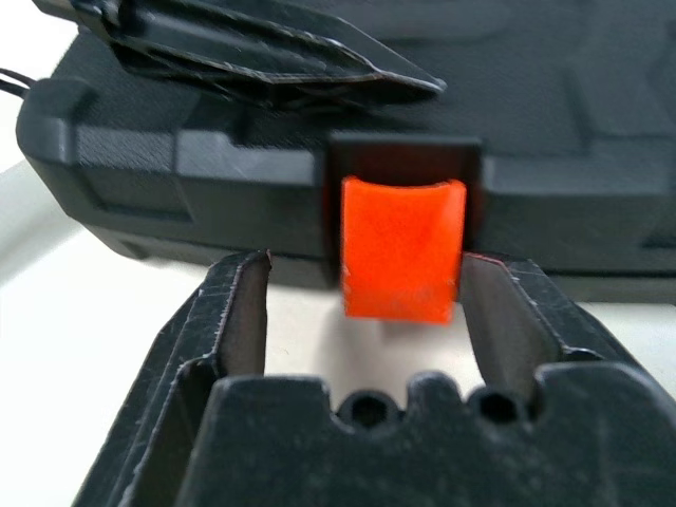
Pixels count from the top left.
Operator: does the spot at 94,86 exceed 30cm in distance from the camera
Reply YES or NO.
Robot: NO
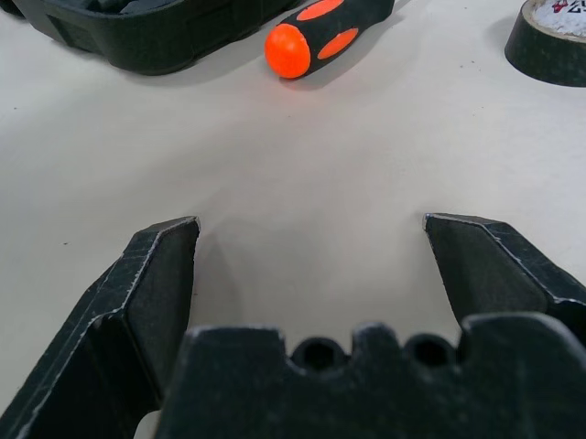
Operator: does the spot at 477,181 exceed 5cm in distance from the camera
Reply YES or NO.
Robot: YES
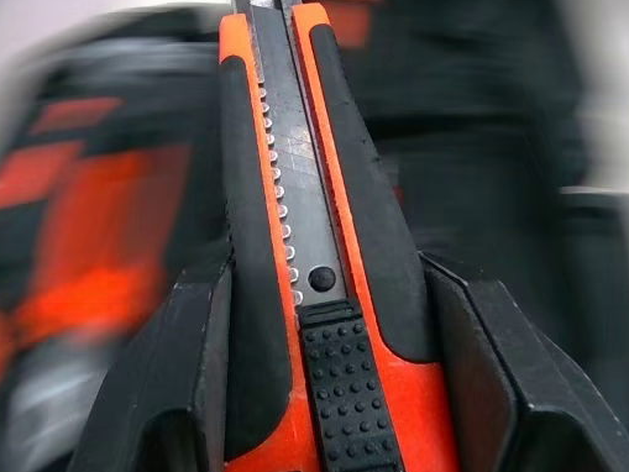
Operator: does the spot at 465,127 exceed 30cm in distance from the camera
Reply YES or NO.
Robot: NO
